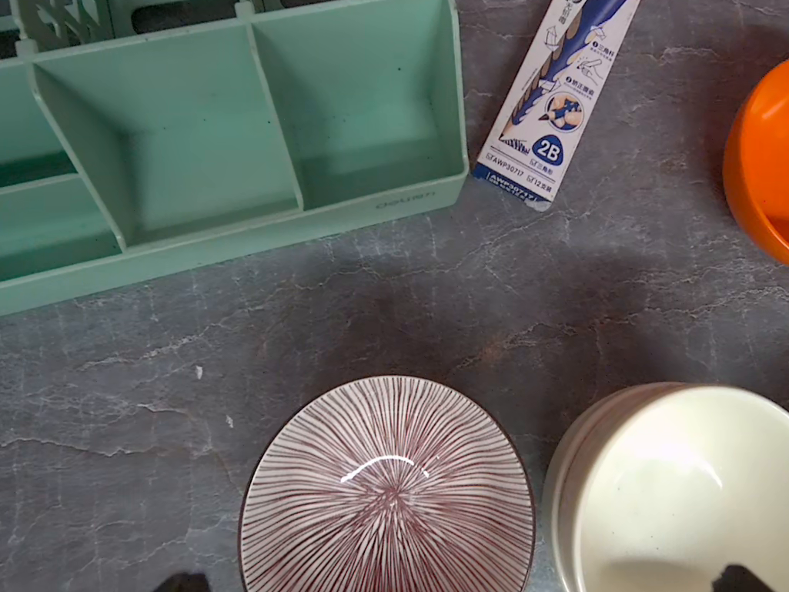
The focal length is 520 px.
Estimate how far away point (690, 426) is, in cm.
24.1
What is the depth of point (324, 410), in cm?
20.6
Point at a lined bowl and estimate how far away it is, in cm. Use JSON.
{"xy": [387, 529], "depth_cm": 24.3}
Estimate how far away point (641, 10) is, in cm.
32.7
